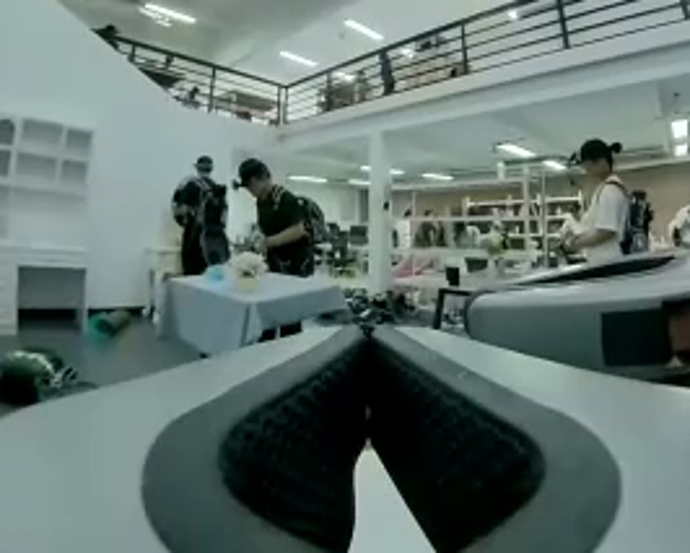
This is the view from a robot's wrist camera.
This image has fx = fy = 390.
Q1. What's the camera depth reading for the point at (29,61) in m?
A1. 3.07

Q2. What's the camera's distance to the point at (400,84) in m?
A2. 5.66

Q3. Which of these two is further from the camera: the point at (1,24), the point at (610,3)?
A3. point at (610,3)

Q4. what is distance between the point at (169,276) and the point at (125,364)
Use m.
A4. 1.53

Q5. Depth of the point at (169,276) from the viewer in m?
A5. 4.37

